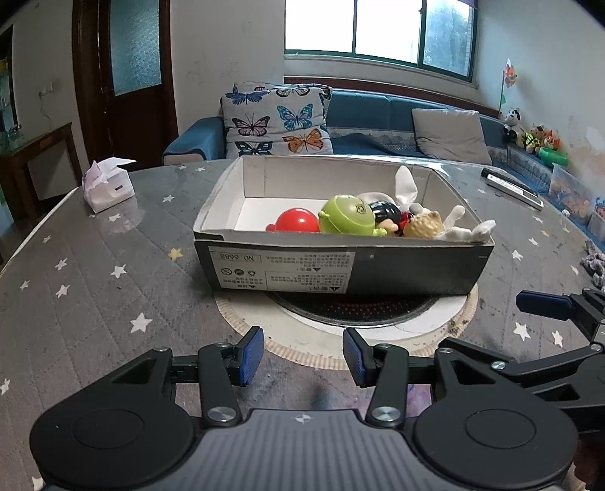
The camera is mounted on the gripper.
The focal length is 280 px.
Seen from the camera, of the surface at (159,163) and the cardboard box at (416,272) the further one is the surface at (159,163).
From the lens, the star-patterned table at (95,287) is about 26 centimeters away.
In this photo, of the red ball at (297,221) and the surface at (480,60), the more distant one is the surface at (480,60).
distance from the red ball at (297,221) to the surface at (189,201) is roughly 23 centimeters
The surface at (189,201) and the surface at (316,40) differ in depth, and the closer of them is the surface at (189,201).
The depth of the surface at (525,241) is 36 centimeters.
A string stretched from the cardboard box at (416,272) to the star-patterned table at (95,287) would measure 35 centimeters.
